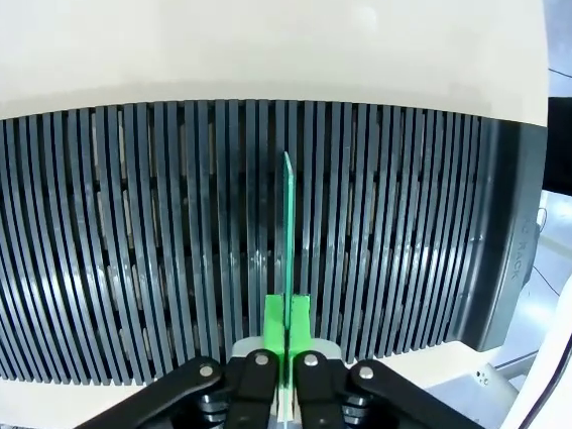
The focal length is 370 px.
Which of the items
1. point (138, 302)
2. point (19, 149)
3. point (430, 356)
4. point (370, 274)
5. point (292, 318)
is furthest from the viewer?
point (430, 356)

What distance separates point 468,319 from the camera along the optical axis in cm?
25.6

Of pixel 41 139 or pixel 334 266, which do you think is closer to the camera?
pixel 41 139

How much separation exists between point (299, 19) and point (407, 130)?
0.09 m

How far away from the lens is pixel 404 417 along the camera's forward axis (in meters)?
0.08

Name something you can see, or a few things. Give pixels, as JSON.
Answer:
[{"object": "board", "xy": [289, 230]}]

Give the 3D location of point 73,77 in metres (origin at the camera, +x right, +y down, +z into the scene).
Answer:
(-0.123, -0.080, 0.174)

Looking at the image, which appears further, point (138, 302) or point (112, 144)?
point (138, 302)

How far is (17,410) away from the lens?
8.55 inches

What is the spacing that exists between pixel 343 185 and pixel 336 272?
0.06 metres

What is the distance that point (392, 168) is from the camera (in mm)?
210

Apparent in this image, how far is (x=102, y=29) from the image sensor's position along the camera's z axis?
17.1cm

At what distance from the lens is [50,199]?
0.560ft

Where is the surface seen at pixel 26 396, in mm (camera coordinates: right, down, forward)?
(-213, 149, 215)

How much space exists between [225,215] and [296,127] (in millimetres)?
62

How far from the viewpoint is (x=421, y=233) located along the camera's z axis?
0.23m

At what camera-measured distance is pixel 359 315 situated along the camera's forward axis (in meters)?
0.24

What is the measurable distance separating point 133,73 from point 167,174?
64 millimetres
